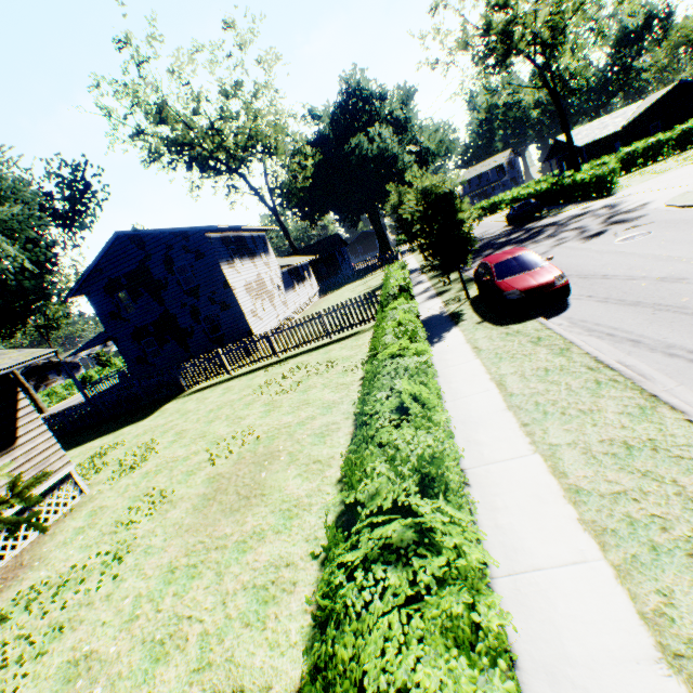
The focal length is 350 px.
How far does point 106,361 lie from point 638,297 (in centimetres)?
6108

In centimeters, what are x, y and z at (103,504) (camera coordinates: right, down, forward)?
(-696, 451, 991)

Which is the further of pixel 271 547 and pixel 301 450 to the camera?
pixel 301 450

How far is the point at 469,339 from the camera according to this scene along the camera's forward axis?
407 inches

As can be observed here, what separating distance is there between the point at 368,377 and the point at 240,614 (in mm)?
3894

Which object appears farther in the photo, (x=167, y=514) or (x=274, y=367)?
(x=274, y=367)

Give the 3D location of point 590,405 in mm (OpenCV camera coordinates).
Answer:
(3969, 959, 5633)

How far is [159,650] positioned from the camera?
4660mm

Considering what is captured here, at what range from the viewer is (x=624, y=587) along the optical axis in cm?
321

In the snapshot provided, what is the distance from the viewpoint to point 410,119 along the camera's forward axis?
58.6m

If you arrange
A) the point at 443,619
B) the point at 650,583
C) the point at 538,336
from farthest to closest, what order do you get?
1. the point at 538,336
2. the point at 650,583
3. the point at 443,619

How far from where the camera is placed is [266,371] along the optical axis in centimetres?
1703

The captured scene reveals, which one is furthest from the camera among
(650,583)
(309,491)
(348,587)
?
(309,491)

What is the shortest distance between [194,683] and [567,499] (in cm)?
495

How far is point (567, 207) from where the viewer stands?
28891mm

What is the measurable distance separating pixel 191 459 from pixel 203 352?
14.9 metres

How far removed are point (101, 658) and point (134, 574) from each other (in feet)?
5.07

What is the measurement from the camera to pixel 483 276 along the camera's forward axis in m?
12.6

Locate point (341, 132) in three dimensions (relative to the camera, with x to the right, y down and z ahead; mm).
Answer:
(-742, -32576, 52781)

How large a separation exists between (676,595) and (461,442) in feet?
10.5

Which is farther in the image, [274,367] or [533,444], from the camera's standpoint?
[274,367]

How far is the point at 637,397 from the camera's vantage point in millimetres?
5383

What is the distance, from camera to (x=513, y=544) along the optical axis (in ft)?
13.1
